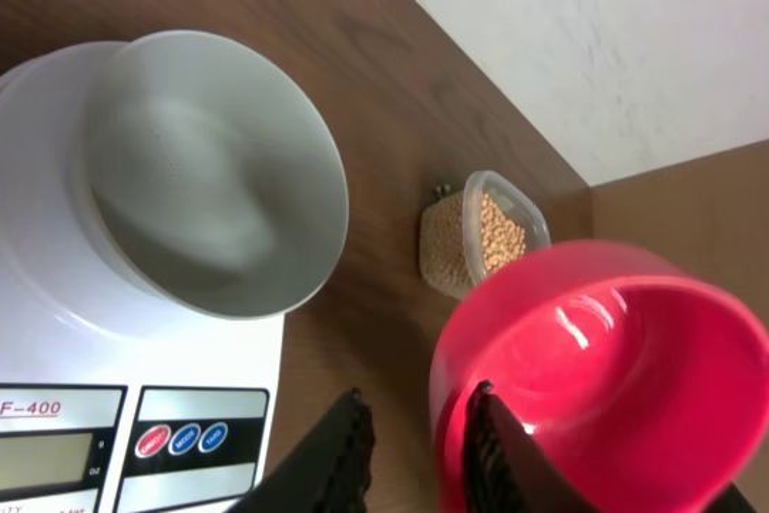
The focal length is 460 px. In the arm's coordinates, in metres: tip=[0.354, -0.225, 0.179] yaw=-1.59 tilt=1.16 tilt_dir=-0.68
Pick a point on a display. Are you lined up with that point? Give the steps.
Display: pixel (17, 462)
Going straight down, the gripper lands at: (418, 420)
Error right in the image ≈ -0.017 m
Error up in the image ≈ -0.015 m
Image right, in the arm's axes = (cos(yaw), sin(yaw)) = (cos(-1.59), sin(-1.59)) = (-0.019, -1.000)
Image up, in the arm's axes = (-sin(yaw), cos(yaw)) = (1.000, -0.019)
Move = error right × image right + error up × image up = -0.017 × (-0.019, -1.000) + (-0.015) × (1.000, -0.019) = (-0.015, 0.017) m
New position = tip + move = (0.354, -0.225) + (-0.015, 0.017) = (0.339, -0.208) m
Distance to move = √((-0.015)² + 0.017²) = 0.023 m
Lined up (within 0.02 m)? 0.023 ≥ 0.02, so no
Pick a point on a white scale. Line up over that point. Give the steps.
White scale: pixel (120, 384)
Going straight down, the gripper lands at: (418, 420)
Error right in the image ≈ 0.009 m, after correcting for the viewing angle (in raw pixels, the point is left of the landing spot)
Error up in the image ≈ 0.014 m
Image right, in the arm's axes = (cos(yaw), sin(yaw)) = (cos(-1.59), sin(-1.59)) = (-0.019, -1.000)
Image up, in the arm's axes = (-sin(yaw), cos(yaw)) = (1.000, -0.019)
Move = error right × image right + error up × image up = 0.009 × (-0.019, -1.000) + 0.014 × (1.000, -0.019) = (0.014, -0.009) m
New position = tip + move = (0.354, -0.225) + (0.014, -0.009) = (0.368, -0.234) m
Distance to move = √(0.014² + (-0.009)²) = 0.017 m
Lined up already (within 0.02 m)? 0.017 < 0.02, so yes
